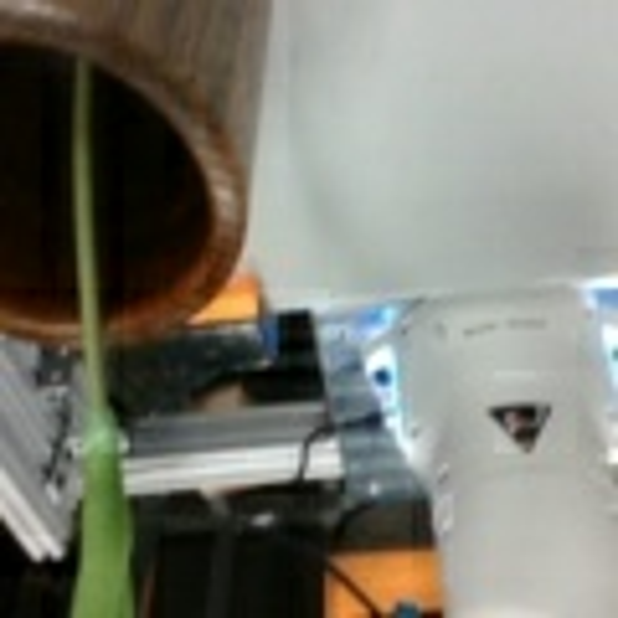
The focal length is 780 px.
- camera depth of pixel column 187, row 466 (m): 0.732
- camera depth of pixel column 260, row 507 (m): 2.103
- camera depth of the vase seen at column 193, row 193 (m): 0.215
